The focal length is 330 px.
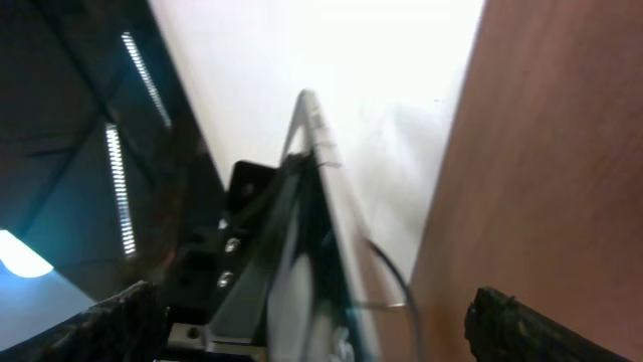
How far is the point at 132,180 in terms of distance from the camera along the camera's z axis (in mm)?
2368

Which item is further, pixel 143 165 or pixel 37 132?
pixel 143 165

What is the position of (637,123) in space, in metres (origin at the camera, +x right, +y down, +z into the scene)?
(0.231, -0.041, 0.234)

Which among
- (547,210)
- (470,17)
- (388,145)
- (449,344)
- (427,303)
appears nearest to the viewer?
(547,210)

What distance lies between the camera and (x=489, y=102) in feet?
1.339

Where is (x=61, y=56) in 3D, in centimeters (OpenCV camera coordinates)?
(-166.8, -79.9, 209.7)

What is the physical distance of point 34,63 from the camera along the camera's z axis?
1.971m

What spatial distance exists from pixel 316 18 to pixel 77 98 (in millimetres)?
2422

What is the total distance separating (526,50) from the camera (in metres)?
0.332

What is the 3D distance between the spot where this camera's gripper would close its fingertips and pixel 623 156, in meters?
0.284

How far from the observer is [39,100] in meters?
1.980

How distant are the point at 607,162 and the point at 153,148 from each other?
2718 millimetres

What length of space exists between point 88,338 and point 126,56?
107.67 inches

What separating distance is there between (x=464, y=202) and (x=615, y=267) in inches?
9.74

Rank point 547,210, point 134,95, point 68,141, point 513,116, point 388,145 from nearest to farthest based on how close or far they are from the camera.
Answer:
point 547,210 → point 513,116 → point 388,145 → point 68,141 → point 134,95

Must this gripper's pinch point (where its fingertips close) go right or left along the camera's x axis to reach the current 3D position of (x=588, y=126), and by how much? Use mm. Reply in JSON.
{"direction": "right", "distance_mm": 229}

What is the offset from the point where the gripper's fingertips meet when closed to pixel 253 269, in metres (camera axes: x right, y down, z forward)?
(-0.027, 0.003, 0.042)

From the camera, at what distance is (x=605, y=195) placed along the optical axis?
26.7 cm

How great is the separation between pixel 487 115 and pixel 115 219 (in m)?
2.497

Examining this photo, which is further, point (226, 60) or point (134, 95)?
point (134, 95)

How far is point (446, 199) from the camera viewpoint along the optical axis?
0.577 metres

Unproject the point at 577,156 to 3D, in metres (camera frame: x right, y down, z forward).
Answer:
(0.232, -0.021, 0.289)

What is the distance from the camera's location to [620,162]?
25.0cm

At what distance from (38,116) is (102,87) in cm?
44.5

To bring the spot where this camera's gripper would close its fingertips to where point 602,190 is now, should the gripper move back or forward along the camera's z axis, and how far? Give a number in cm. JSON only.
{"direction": "forward", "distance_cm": 17.4}

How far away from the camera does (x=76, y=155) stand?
212.6 cm

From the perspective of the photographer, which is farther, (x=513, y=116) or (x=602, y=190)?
(x=513, y=116)
